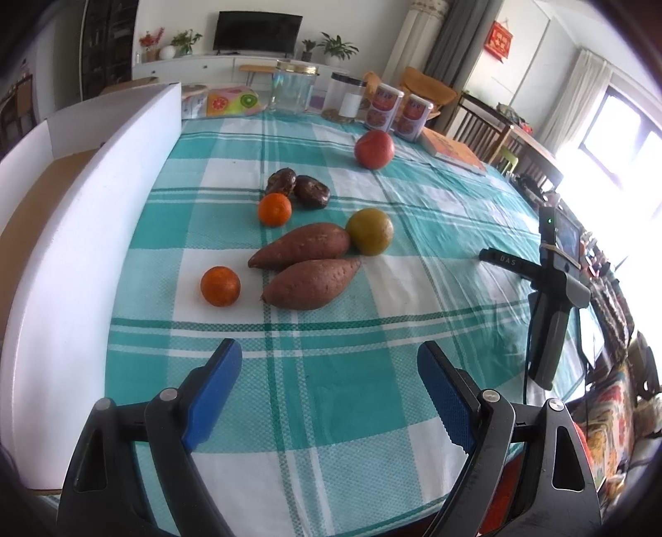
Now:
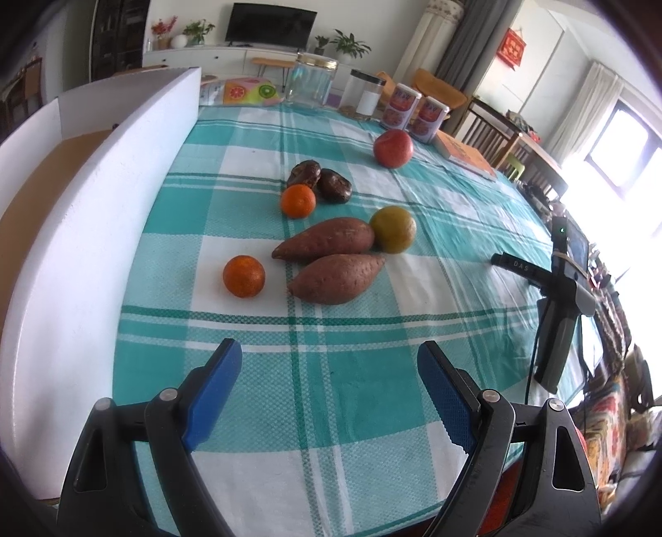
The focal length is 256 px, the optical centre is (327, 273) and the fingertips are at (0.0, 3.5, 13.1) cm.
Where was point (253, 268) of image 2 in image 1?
[227, 278]
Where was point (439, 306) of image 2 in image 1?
[420, 306]
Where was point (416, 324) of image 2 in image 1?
[396, 326]
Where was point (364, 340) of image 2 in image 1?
[341, 344]
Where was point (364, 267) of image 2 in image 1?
[336, 271]
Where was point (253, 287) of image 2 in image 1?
[228, 296]
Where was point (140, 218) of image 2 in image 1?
[126, 235]
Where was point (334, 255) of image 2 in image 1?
[306, 261]
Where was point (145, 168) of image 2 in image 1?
[129, 185]
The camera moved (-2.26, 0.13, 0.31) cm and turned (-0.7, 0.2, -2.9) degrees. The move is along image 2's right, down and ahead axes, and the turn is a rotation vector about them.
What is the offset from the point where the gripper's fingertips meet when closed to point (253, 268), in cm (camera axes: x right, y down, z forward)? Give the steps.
In image 1: (227, 278)
Lens distortion: too large to triangulate
Depth by eye ≈ 17.8 cm
Right of the camera ≈ -5.3 cm
Down from the camera ≈ -0.4 cm
Offset = (right, down, depth) - fingertips = (-5.3, -0.4, 17.8) - (0.0, 3.5, 13.1) = (-5.3, -3.9, 4.7) cm
Is that point where the fingertips would close? no
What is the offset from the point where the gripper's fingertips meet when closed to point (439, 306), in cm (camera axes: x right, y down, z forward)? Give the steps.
In image 1: (420, 306)
Lens distortion: too large to triangulate
Depth by eye ≈ 24.4 cm
Right of the camera ≈ 11.5 cm
Down from the camera ≈ 3.4 cm
Offset = (right, down, depth) - fingertips = (11.5, 3.4, 24.4) - (0.0, 3.5, 13.1) = (11.5, -0.1, 11.3) cm
Is that point where the fingertips would close? no
